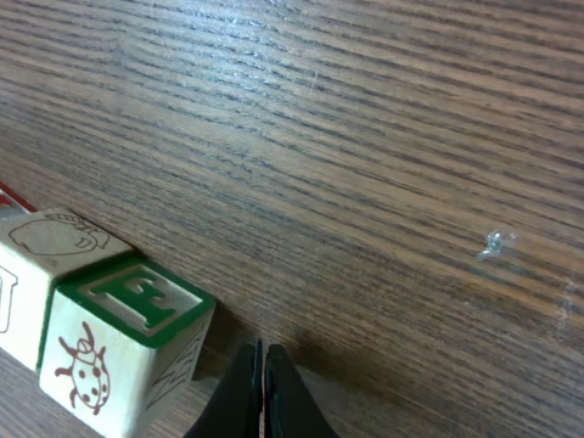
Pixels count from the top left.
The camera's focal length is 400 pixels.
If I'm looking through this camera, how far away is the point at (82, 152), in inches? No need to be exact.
5in, roughly.
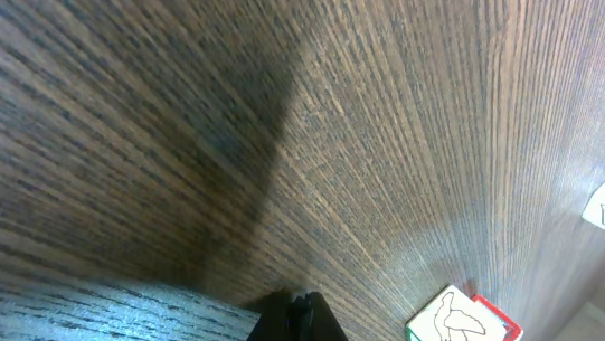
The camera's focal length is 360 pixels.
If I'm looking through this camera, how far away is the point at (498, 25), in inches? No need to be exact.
4in, roughly.
